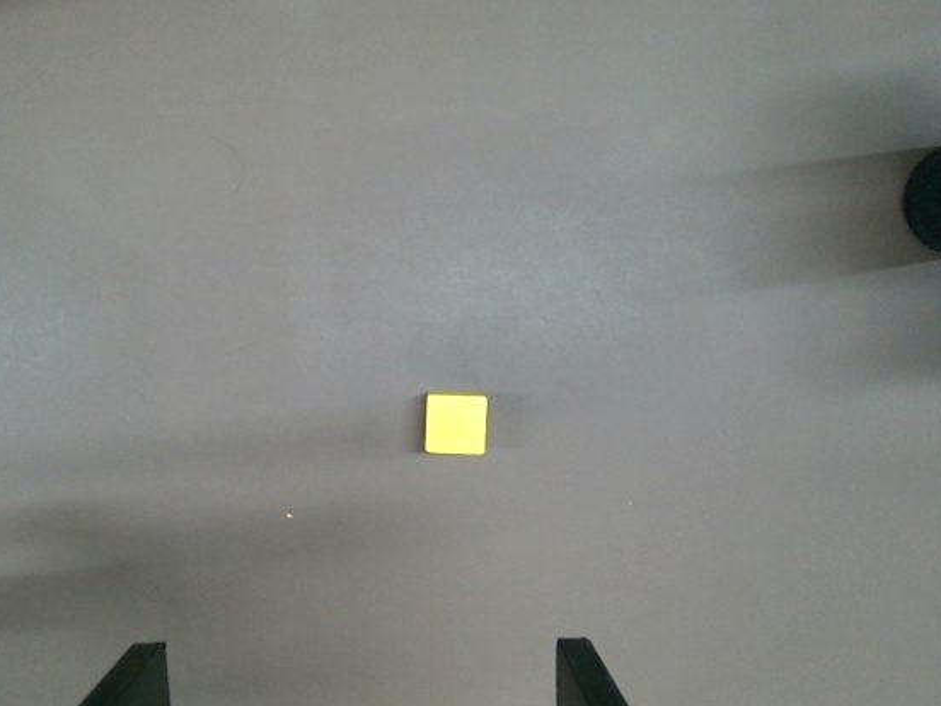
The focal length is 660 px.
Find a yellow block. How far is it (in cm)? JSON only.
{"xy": [456, 425], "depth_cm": 54.6}
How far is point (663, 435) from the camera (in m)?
0.589
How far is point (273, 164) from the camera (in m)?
0.577
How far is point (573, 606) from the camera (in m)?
0.607
